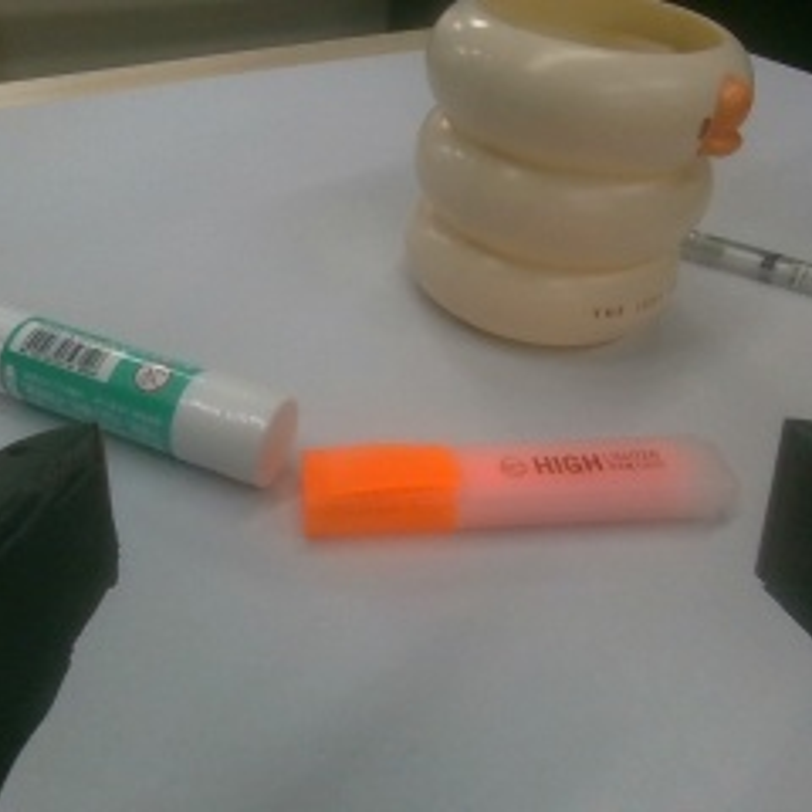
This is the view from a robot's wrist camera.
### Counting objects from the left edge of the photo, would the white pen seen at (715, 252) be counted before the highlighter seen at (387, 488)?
no

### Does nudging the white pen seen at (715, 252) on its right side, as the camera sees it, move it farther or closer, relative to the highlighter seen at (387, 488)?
closer

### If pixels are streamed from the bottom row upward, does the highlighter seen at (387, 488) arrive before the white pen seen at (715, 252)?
yes

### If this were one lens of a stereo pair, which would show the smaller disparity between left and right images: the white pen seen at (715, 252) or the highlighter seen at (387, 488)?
the white pen

